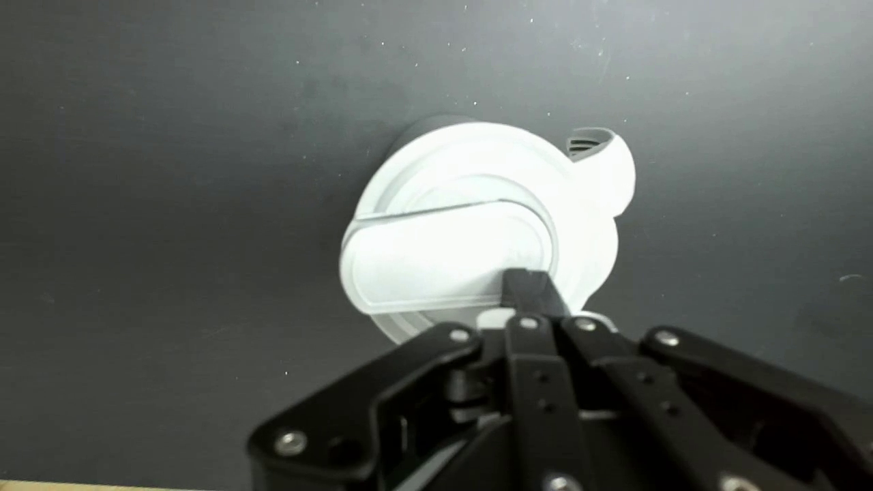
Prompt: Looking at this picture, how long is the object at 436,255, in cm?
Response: approximately 7.3 cm

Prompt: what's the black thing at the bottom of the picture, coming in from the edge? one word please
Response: gripper

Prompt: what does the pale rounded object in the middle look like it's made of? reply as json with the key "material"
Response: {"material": "plastic"}

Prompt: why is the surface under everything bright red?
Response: it's not red, it's dark grey

